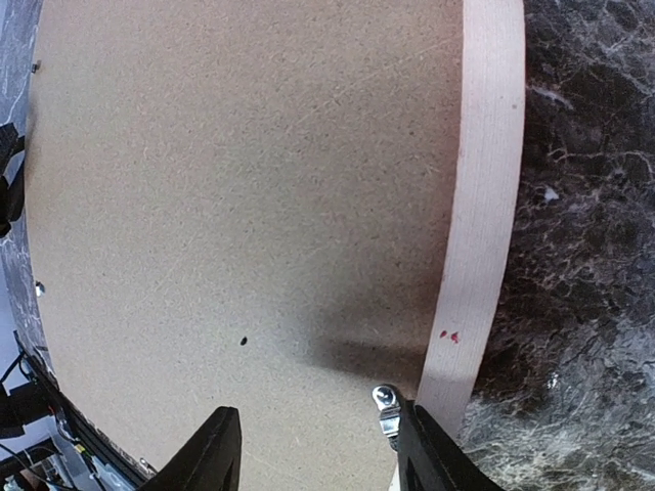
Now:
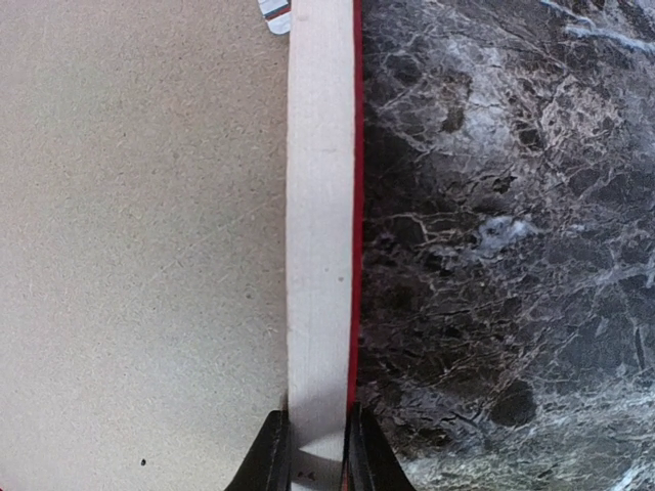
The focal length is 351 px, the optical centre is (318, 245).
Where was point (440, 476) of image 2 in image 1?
[628, 425]
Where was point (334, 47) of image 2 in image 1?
out of view
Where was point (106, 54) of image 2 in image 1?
out of view
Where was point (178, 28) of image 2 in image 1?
out of view
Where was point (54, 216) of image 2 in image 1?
[243, 141]
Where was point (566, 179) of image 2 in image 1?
out of view
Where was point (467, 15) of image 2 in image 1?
out of view
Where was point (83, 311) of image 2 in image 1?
[278, 245]
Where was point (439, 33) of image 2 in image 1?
out of view
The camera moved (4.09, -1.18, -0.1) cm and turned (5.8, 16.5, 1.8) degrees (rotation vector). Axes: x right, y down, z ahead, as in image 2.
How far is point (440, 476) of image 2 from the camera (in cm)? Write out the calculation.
In image 1: (628, 425)
Lens distortion: too large to triangulate
Depth ~ 9.8 cm
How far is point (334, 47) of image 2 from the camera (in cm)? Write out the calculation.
In image 1: out of view, so can't triangulate
Depth ~ 7.5 cm
